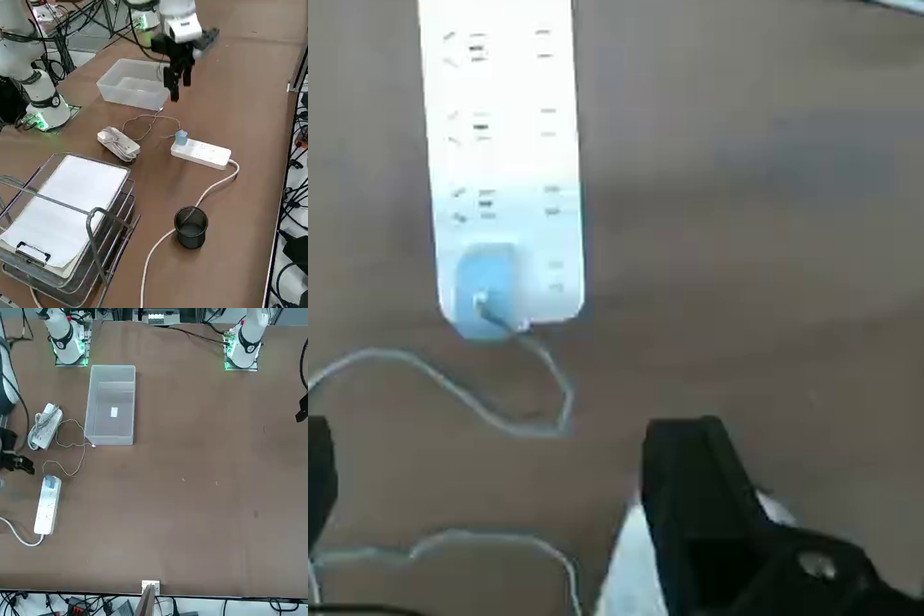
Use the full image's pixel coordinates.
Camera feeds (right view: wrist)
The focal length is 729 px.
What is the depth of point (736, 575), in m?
0.099
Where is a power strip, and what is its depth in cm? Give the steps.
Pixel: (496, 122)
Opposite edges: (427, 137), (576, 129)
Apparent size = √((576 - 427)² + (137 - 129)²) = 149 px
Physical size ≈ 7.9 cm
Distance = focal length × physical size / apparent size = 729 × 7.9 / 149 = 38.7 cm
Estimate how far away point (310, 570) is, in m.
0.436
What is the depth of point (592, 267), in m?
0.416
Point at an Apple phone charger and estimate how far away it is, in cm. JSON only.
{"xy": [489, 291], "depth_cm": 37.5}
